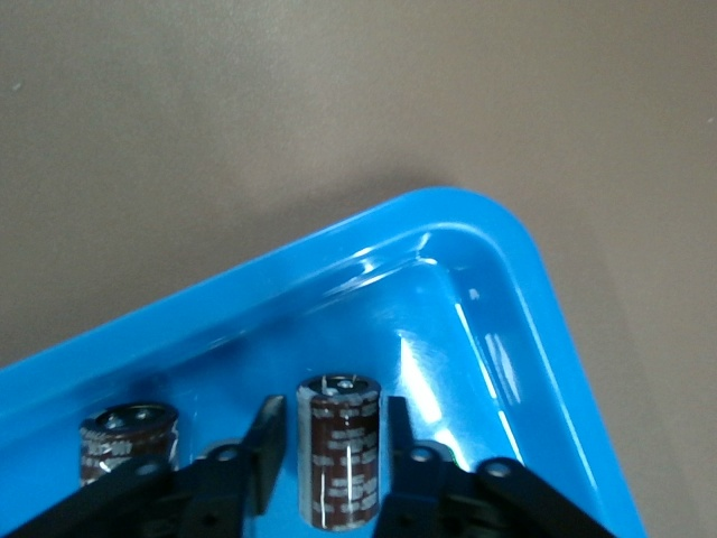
**In this image, is the spot at (268, 277) over 76 millimetres away from the camera?**
yes

**Depth to the electrolytic capacitor at (338, 466), please. Answer in a sentence.**
I'd estimate 136 millimetres.

**I'd like the distance from the camera to the spot at (629, 92). Tell me briefly.**
Roughly 178 millimetres from the viewpoint.

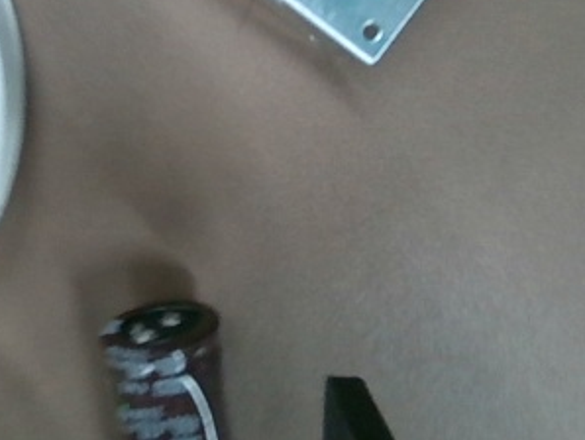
**In this image, is the spot at (407, 313) over 300 millimetres away from the camera?**
no

**Depth to the dark electrolytic capacitor at (177, 433), please. Answer in a sentence.**
I'd estimate 187 millimetres.

**I'd like the distance from the camera to the spot at (334, 380). Tell me briefly.**
Roughly 155 millimetres from the viewpoint.

